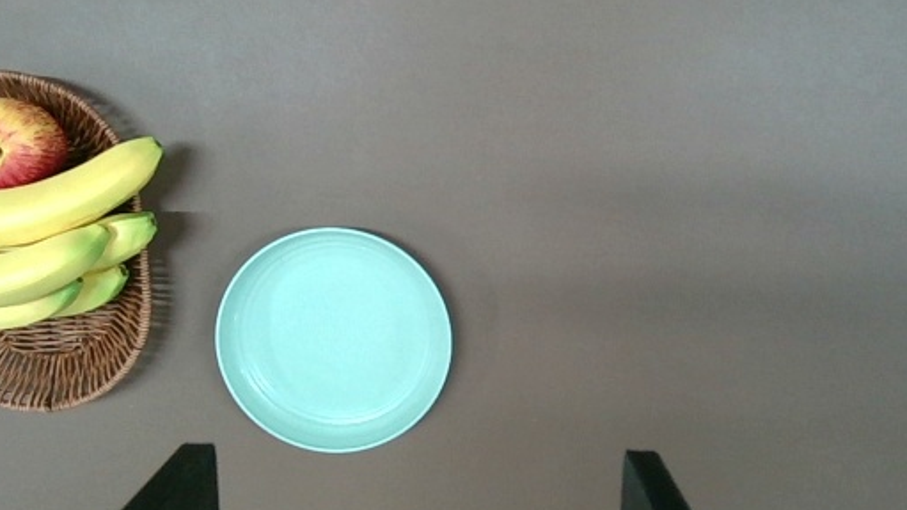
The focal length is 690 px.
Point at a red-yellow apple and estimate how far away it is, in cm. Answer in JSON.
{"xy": [0, 141], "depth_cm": 49.7}
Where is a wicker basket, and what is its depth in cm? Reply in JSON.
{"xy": [32, 359], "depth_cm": 59.2}
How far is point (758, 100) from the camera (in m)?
0.581
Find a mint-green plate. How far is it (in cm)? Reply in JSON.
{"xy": [336, 338], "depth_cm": 60.0}
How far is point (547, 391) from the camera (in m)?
0.620
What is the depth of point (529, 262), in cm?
59.9
